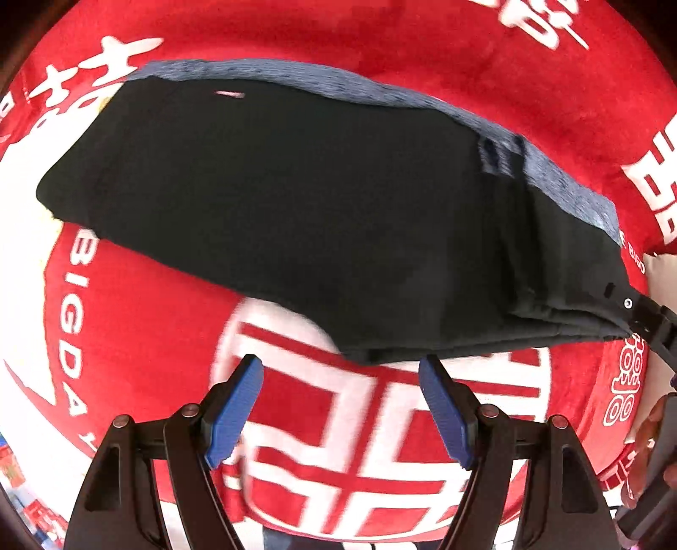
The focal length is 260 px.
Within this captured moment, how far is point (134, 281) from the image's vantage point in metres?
0.164

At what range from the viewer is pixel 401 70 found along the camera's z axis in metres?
0.220

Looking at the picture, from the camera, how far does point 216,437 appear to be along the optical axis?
0.066 m

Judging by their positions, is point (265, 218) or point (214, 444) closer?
point (214, 444)

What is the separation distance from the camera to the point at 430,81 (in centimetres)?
22.1

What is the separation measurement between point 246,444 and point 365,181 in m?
0.208

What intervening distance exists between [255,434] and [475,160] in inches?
10.65

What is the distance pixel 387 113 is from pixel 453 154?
0.065 metres

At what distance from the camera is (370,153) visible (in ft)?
0.589

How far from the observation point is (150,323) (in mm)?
163

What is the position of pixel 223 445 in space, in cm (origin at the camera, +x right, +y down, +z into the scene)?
(-3.8, 5.2, 6.9)

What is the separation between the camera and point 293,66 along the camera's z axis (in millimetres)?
181

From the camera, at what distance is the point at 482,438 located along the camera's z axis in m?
0.063

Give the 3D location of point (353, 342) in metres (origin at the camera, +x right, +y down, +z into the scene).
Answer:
(0.009, 0.035, 0.168)

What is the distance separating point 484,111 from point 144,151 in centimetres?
38.5

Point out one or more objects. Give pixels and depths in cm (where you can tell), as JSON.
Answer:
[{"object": "red blanket", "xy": [487, 76]}, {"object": "black pants", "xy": [296, 212], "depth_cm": 17.6}]

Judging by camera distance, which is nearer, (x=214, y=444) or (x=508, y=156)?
(x=214, y=444)

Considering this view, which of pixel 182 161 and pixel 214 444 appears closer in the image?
pixel 214 444
